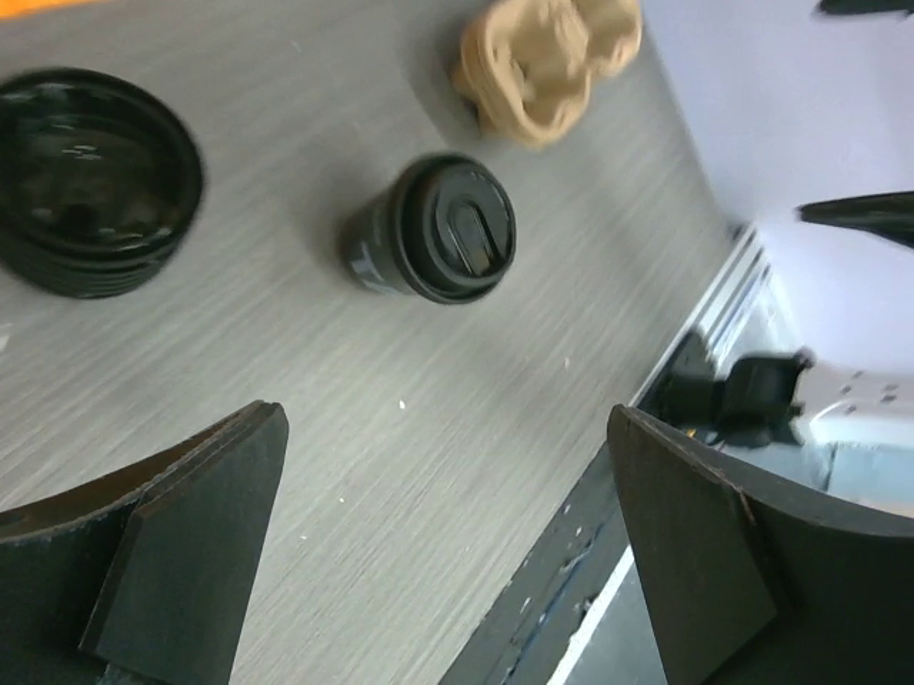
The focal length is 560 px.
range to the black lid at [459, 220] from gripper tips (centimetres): 19
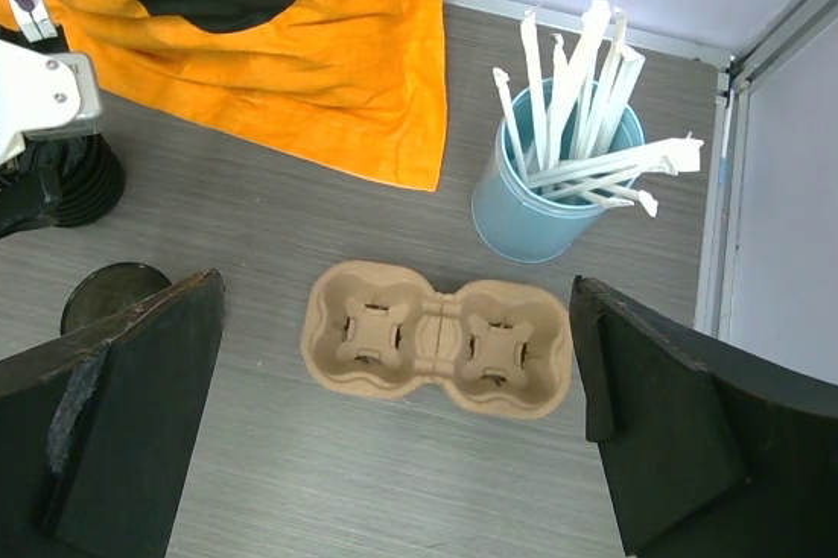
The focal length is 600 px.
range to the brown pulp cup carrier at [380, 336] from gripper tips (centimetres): 37
